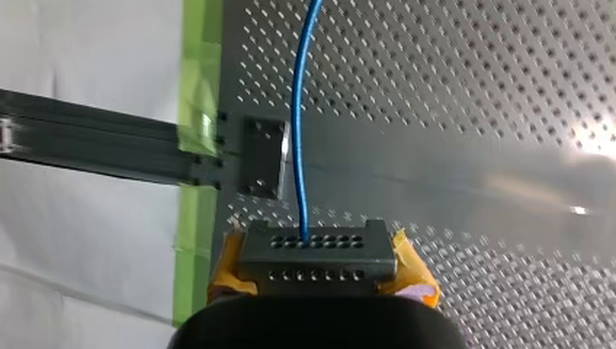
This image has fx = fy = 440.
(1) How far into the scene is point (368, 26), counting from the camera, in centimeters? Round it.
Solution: 48 cm
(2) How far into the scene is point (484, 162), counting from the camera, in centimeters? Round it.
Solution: 49 cm
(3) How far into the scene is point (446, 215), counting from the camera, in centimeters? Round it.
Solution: 51 cm
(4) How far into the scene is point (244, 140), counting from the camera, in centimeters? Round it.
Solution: 54 cm
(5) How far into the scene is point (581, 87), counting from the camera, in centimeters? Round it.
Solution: 45 cm
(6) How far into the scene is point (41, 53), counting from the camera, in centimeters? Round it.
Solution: 58 cm
